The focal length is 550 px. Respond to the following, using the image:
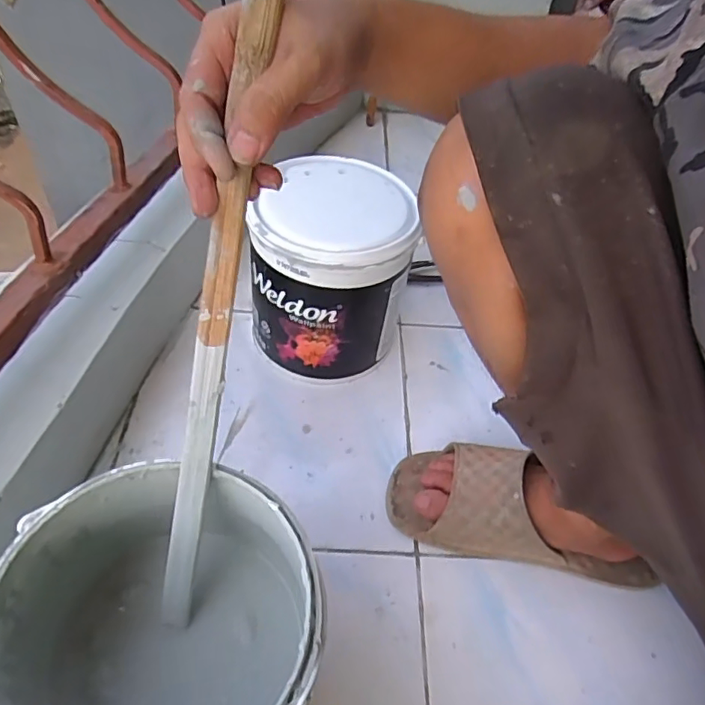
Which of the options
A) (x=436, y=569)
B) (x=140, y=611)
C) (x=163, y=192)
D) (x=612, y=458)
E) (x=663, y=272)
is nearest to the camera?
(x=663, y=272)

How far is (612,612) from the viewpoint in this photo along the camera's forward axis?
0.50 meters

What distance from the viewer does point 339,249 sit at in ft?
1.68

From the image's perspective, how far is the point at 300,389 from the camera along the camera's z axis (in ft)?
2.08

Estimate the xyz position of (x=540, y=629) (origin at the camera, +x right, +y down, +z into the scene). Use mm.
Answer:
(167, 246, 489)

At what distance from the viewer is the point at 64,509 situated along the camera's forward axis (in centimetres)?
33.8

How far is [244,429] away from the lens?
594mm

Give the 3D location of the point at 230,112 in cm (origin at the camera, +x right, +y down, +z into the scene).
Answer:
(-6.1, -12.1, 27.7)

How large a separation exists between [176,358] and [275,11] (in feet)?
1.43

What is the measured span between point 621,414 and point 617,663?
0.32m

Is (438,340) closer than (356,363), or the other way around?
(356,363)

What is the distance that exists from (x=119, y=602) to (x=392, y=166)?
2.722ft

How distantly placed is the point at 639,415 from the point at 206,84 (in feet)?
0.88

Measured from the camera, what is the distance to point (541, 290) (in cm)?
25.9

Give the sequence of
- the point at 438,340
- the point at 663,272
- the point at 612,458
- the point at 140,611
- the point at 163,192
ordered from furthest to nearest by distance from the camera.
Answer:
the point at 438,340 > the point at 163,192 > the point at 140,611 > the point at 612,458 > the point at 663,272

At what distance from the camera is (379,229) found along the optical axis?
1.774ft

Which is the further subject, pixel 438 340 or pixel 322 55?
pixel 438 340

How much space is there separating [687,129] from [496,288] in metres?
0.10

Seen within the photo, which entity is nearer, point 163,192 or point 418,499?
point 418,499

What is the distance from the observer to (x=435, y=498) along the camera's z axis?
533 mm

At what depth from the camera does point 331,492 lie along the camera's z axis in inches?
21.92

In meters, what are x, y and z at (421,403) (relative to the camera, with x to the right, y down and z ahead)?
(0.081, 0.060, 0.644)

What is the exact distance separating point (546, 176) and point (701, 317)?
0.09 metres
